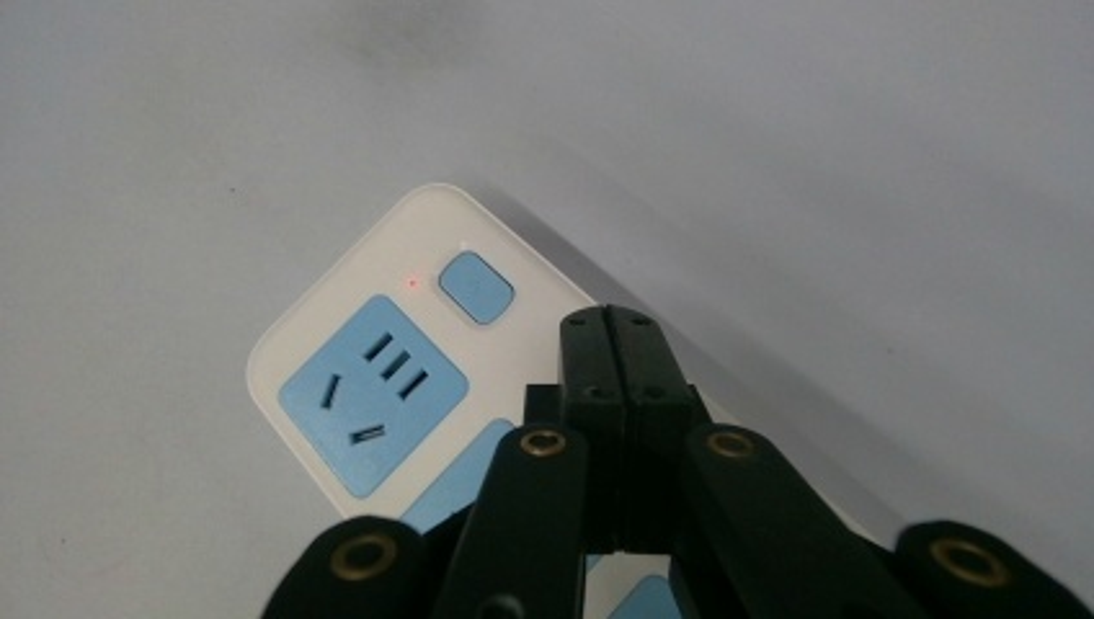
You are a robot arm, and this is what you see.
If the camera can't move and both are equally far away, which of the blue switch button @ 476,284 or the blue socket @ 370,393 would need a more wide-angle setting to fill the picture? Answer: The blue socket.
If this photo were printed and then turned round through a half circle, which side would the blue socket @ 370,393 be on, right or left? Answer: Right.
